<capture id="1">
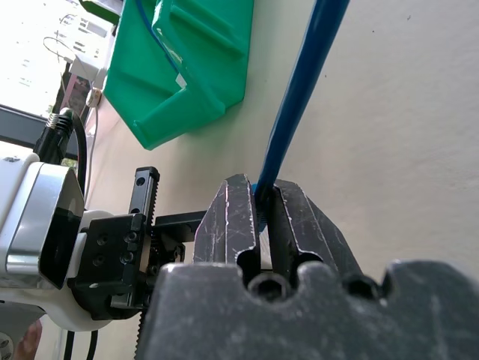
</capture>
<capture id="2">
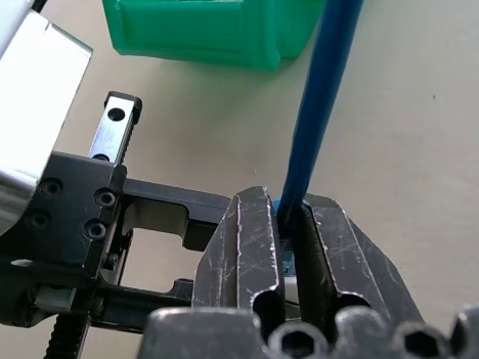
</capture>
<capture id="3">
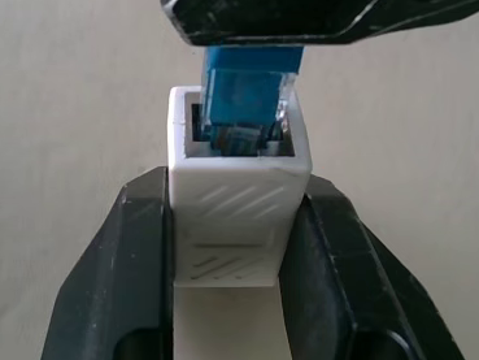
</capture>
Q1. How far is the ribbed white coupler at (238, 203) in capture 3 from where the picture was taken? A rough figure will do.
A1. 8 cm

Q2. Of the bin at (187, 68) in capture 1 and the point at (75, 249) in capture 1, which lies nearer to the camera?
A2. the point at (75, 249) in capture 1

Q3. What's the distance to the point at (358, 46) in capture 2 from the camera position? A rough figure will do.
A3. 19 cm

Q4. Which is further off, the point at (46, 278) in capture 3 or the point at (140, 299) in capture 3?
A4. the point at (46, 278) in capture 3

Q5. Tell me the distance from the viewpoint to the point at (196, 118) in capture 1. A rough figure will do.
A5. 21 cm

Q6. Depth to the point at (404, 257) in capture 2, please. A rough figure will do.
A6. 14 cm

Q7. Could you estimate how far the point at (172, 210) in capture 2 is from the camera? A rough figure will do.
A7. 14 cm

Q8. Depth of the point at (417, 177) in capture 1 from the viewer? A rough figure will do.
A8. 11 cm

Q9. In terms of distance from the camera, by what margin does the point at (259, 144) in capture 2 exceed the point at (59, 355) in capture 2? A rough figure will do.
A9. 8 cm

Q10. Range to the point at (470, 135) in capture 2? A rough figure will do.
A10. 15 cm

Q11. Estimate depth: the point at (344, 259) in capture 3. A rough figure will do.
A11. 7 cm

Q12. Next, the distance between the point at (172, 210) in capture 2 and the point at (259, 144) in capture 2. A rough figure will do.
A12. 7 cm

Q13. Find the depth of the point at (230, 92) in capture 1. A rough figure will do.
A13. 21 cm

